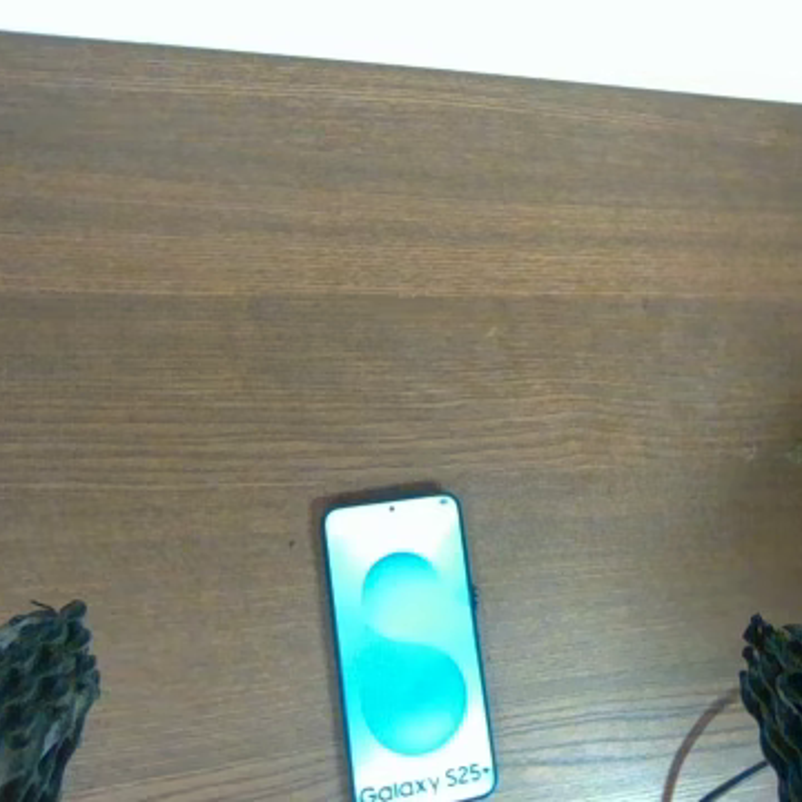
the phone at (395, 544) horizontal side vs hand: Left.
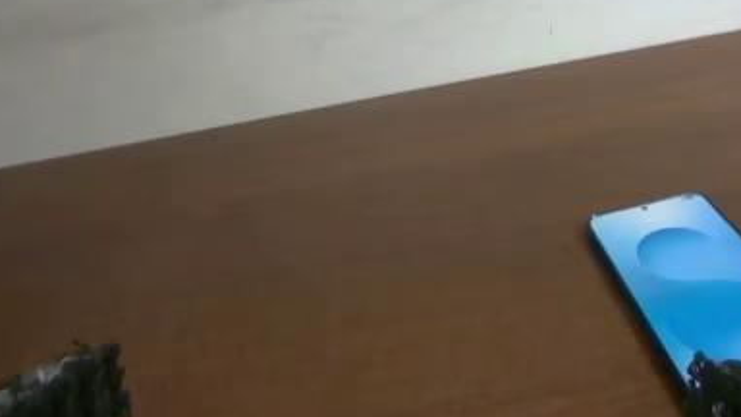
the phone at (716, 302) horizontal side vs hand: Right.
